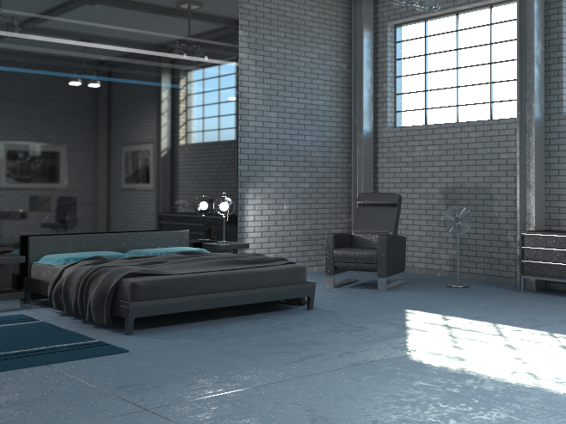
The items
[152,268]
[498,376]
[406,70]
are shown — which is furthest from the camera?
[406,70]

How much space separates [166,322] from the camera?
263 inches

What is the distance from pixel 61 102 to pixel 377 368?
487 cm

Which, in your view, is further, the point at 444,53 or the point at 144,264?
the point at 444,53

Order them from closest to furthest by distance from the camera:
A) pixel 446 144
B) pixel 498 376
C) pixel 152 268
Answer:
pixel 498 376, pixel 152 268, pixel 446 144

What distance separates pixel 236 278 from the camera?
267 inches

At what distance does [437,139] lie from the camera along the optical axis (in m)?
9.95

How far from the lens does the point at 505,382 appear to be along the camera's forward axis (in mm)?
4533

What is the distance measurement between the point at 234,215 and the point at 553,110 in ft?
13.2

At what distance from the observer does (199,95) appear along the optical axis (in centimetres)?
918

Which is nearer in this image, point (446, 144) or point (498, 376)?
point (498, 376)

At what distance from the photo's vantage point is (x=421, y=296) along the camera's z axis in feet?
26.7

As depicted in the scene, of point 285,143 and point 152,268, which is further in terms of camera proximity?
point 285,143

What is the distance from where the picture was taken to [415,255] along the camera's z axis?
1032 centimetres

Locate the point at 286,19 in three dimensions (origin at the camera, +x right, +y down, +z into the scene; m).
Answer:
(0.05, -2.59, 10.15)

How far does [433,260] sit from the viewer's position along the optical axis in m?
10.1

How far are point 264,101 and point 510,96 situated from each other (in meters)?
3.15

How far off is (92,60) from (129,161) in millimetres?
1165

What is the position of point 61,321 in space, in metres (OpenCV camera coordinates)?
(-1.91, 0.94, 6.82)

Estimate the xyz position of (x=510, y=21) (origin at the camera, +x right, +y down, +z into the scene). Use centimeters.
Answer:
(282, -237, 920)

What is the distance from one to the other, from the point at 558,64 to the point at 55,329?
19.8 feet

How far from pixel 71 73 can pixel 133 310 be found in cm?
324

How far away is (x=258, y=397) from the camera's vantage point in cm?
429
